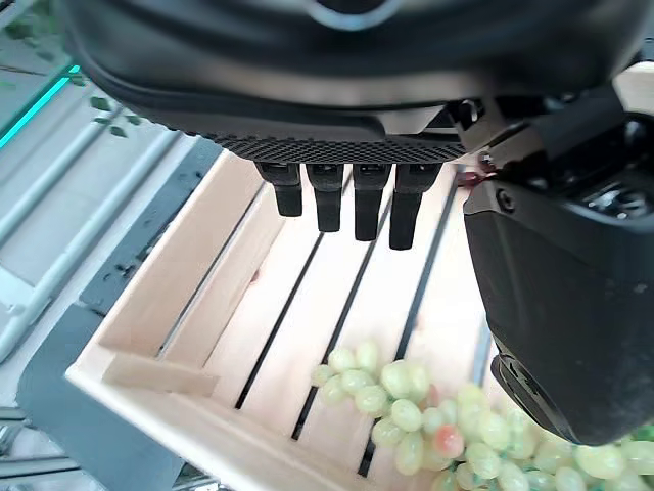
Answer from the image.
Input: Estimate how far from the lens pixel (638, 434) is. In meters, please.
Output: 0.189 meters
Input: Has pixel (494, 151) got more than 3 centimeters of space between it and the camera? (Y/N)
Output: Y
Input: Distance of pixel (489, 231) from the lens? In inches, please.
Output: 2.9 inches
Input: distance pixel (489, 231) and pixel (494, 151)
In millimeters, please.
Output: 18 millimeters
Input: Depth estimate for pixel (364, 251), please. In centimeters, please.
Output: 31.9 centimeters
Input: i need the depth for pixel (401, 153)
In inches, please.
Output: 3.3 inches
